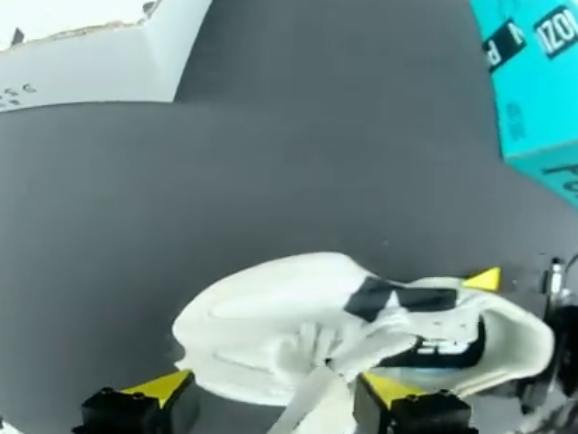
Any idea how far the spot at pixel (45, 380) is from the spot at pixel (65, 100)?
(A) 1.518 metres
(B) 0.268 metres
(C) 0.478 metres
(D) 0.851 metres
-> B
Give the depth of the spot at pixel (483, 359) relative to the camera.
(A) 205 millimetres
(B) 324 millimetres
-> A
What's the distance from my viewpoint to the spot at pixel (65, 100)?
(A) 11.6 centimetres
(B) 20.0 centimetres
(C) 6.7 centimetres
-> B
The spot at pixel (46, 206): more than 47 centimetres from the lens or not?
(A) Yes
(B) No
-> B
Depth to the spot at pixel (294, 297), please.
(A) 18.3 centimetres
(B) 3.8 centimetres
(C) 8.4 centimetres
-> A
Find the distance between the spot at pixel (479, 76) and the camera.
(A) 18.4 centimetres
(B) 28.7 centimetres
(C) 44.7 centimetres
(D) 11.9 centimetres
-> B
